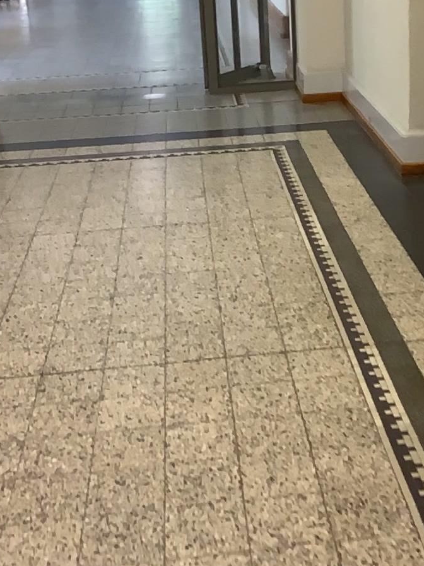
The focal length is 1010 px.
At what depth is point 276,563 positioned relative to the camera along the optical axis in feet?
7.95

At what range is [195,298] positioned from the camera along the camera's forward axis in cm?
389

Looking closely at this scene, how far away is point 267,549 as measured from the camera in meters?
2.47

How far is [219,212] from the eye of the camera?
4.79m

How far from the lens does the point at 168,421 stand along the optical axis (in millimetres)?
3048

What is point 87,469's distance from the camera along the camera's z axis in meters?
2.84

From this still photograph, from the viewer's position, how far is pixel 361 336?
11.4 feet

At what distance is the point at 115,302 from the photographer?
389 cm

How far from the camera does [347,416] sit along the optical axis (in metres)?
2.99
